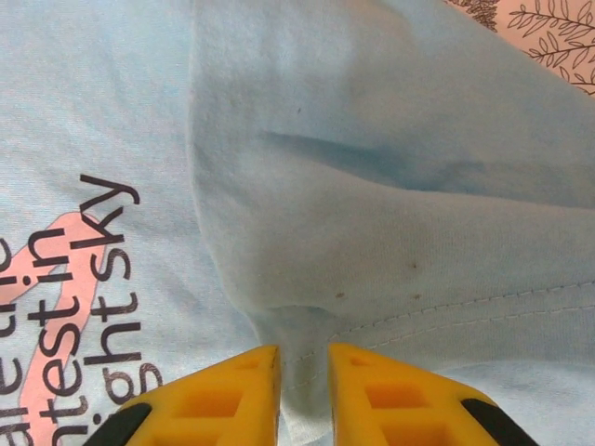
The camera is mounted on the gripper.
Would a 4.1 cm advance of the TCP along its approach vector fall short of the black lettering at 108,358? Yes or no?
No.
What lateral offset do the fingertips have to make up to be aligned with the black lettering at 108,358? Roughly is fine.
Left: 6 cm.
